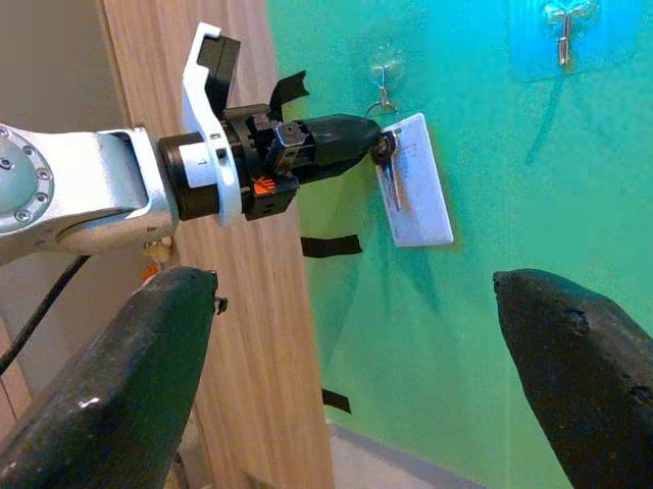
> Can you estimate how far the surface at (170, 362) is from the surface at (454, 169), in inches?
8.8 inches
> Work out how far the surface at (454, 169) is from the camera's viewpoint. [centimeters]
25.7 centimeters
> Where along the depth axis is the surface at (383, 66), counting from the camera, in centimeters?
26.9 centimeters
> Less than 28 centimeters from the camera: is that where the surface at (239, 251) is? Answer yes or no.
No
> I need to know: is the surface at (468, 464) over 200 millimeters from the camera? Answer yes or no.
Yes
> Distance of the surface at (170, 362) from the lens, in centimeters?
7.2 centimeters
